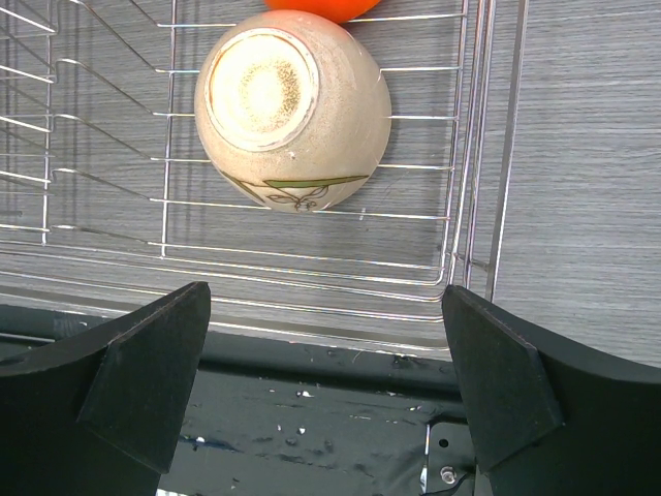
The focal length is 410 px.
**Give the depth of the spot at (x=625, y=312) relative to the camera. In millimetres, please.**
243 mm

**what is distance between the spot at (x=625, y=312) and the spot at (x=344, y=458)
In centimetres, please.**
20.8 cm

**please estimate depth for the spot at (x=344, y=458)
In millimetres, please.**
289 mm

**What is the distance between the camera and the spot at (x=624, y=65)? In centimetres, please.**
23.6 cm

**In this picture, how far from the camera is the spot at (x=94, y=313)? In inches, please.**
13.3 in

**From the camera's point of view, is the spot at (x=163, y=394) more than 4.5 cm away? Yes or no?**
yes

